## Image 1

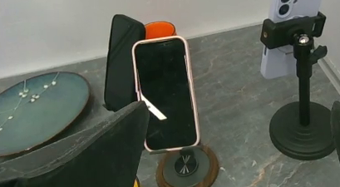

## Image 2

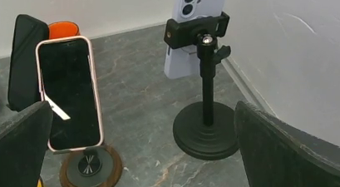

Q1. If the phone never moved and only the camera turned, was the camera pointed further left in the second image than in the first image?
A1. no

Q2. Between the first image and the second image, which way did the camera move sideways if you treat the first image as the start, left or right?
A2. right

